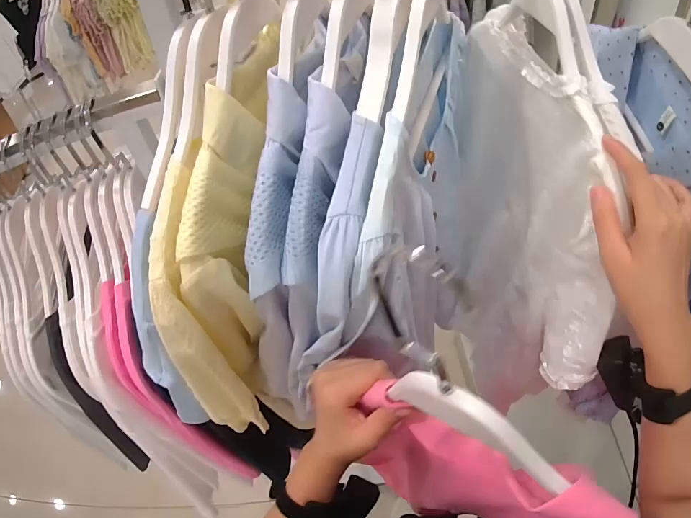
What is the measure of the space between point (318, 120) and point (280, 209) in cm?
7.2

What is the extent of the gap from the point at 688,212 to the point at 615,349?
125mm

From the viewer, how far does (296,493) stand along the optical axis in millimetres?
350

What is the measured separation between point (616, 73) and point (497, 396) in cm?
47.5

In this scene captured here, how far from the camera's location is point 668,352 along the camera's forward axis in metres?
0.242

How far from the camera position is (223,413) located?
43.8 cm

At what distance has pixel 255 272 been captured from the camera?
0.332 metres

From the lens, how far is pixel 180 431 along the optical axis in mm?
525

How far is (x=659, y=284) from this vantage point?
9.35 inches

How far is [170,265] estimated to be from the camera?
1.052 ft

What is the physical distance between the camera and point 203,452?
0.578 metres

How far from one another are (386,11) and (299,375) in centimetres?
32.8

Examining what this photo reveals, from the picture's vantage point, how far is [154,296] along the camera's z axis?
0.322 meters

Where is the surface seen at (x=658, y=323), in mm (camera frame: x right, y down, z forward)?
(209, 46, 243)

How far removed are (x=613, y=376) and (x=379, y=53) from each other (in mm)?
327

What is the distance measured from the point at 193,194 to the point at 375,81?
163mm

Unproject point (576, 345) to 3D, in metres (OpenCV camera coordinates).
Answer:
(0.183, 0.072, 0.316)

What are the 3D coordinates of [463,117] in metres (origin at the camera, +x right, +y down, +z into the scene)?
(0.161, -0.203, 0.592)
